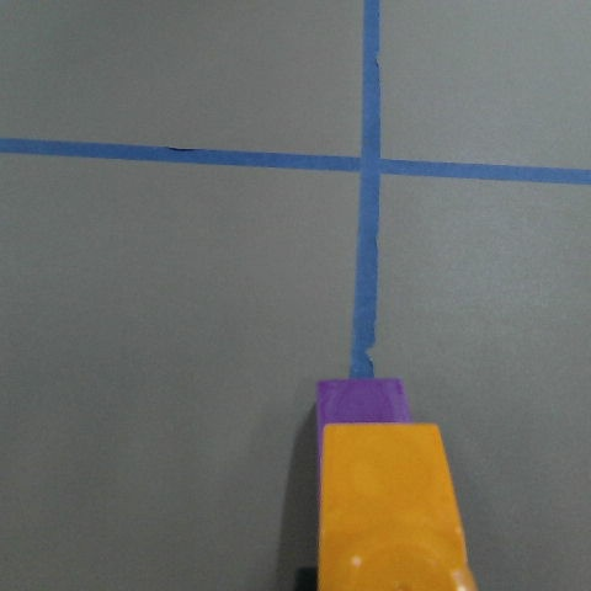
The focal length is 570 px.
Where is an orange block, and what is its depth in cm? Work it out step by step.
Pixel: (390, 532)
Endpoints: (320, 507), (457, 507)
Span in pixels = 457 - 320 = 137 px
Physical span: about 3.5 cm
Distance = focal length * physical span / span in pixels = 570 * 3.5 / 137 = 14.6 cm
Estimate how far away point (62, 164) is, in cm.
28.1
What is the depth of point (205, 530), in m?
0.20
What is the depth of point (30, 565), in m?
0.19
